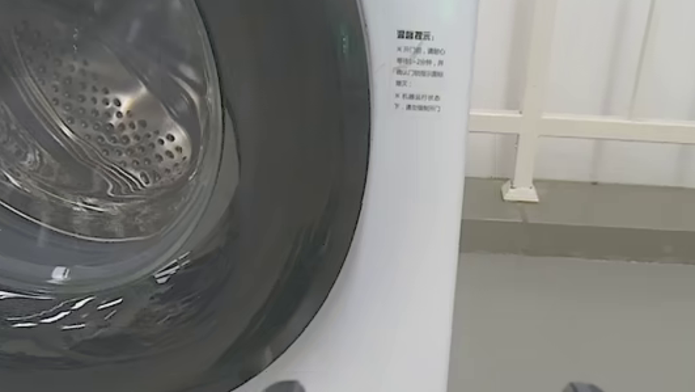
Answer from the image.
farther object (point (443, 12) | point (626, 113))	Point (626, 113)
farther object (point (363, 228) | point (296, 64))	Point (363, 228)
farther object (point (284, 138) | point (127, 133))	Point (127, 133)
point (278, 70) z-depth	38.5 cm
